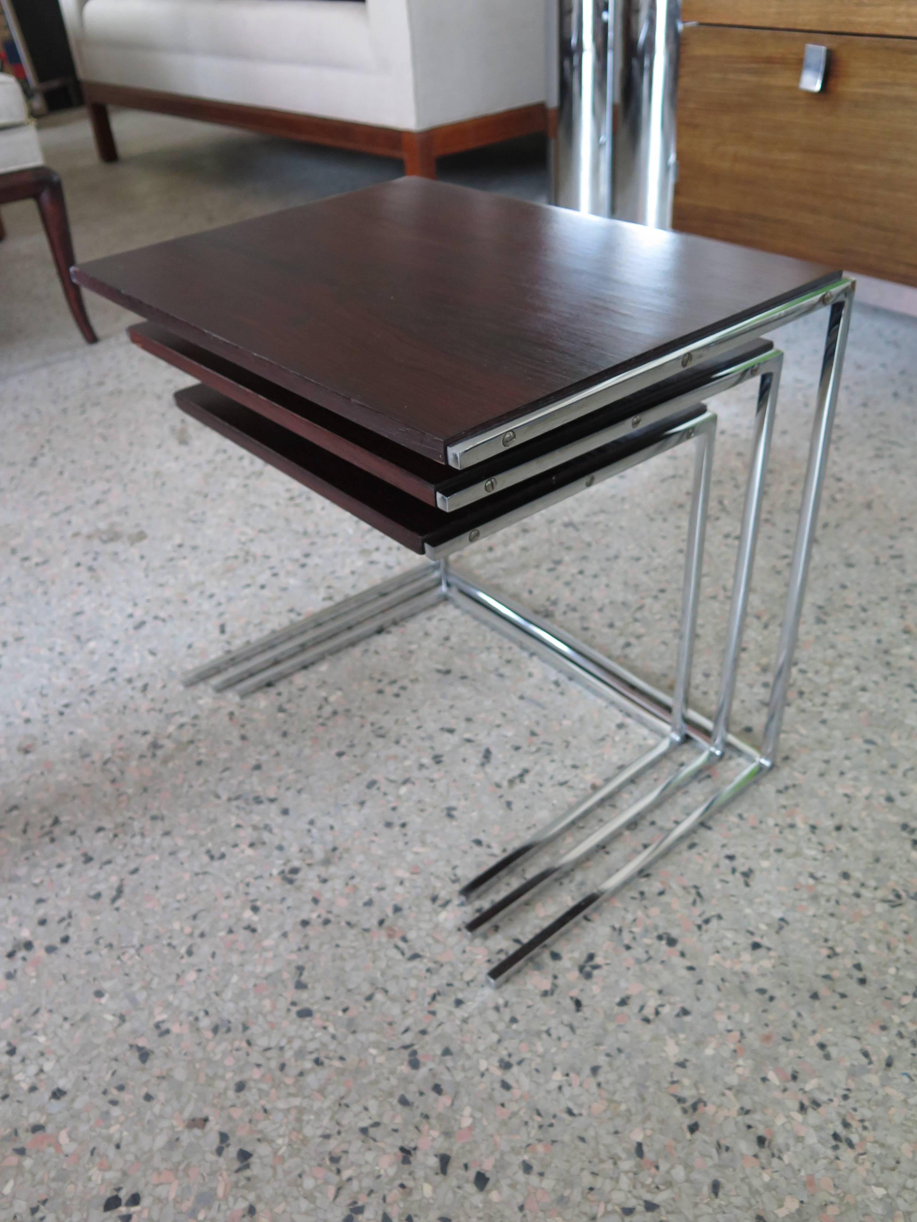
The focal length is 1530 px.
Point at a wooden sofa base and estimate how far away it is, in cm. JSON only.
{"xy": [312, 125], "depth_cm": 269.3}
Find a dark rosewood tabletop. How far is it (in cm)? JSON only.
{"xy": [440, 301], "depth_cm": 107.2}
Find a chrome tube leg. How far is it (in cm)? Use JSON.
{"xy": [810, 516], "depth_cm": 113.1}
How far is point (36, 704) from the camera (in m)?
1.432
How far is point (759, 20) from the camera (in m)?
1.738
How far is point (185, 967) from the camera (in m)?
1.148
